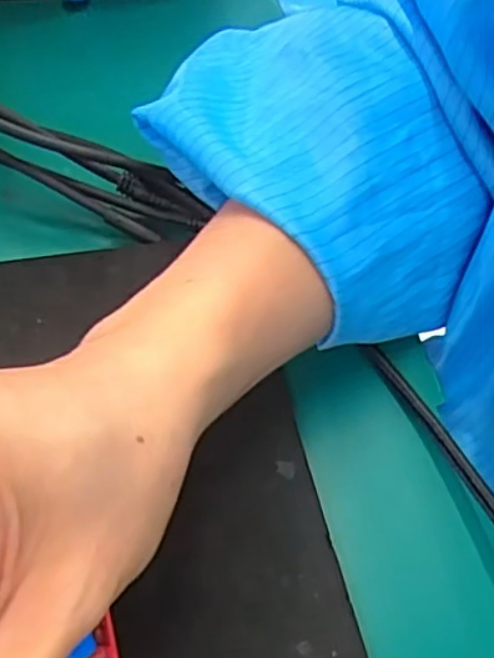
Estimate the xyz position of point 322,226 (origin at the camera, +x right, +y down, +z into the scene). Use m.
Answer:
(0.024, -0.032, 0.232)

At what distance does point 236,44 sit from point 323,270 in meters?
0.14

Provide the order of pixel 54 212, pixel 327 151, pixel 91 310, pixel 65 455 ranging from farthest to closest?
1. pixel 54 212
2. pixel 91 310
3. pixel 327 151
4. pixel 65 455

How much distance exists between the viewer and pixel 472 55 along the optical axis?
0.791 feet

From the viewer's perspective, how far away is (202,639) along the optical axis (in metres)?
0.20

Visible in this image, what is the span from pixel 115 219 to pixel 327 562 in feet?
0.53

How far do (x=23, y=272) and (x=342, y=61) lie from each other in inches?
5.57

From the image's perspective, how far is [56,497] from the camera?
0.14 metres

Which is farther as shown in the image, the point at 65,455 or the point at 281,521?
the point at 281,521

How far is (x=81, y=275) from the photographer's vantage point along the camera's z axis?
0.28 m

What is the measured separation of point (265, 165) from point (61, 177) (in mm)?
101

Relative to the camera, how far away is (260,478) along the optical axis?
235 mm

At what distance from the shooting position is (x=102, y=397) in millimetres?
164

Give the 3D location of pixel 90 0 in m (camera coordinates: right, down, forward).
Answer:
(-0.087, -0.183, 0.409)

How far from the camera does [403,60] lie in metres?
0.27

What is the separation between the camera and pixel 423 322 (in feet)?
0.91

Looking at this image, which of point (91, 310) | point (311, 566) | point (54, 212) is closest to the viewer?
point (311, 566)

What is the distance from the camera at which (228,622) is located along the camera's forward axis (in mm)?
208

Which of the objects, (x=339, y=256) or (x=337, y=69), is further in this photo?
(x=337, y=69)

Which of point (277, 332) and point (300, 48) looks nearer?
point (277, 332)

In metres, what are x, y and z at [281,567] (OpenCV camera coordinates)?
(0.010, 0.072, 0.218)

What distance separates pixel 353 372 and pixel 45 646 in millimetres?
154

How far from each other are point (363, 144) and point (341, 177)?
15mm
